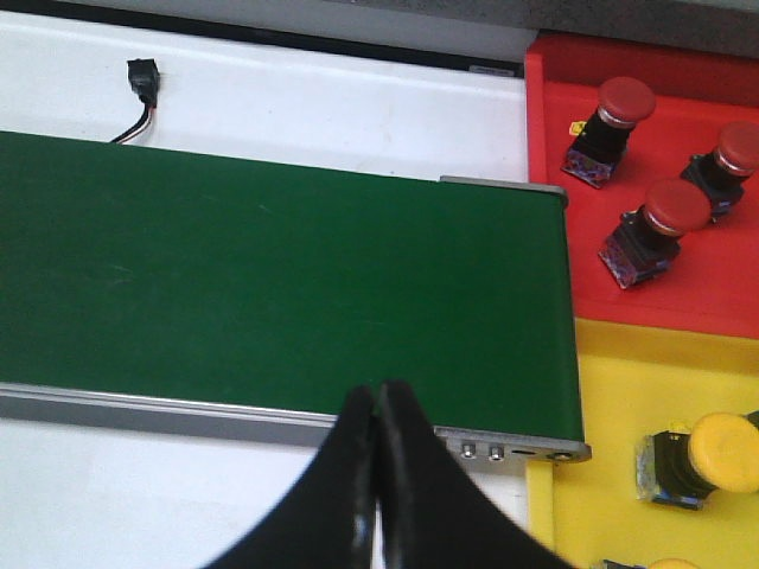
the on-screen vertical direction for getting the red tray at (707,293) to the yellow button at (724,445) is down
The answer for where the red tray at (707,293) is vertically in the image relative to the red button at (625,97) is down.
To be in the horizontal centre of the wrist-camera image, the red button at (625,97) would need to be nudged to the left.
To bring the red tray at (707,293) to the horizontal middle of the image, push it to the left.
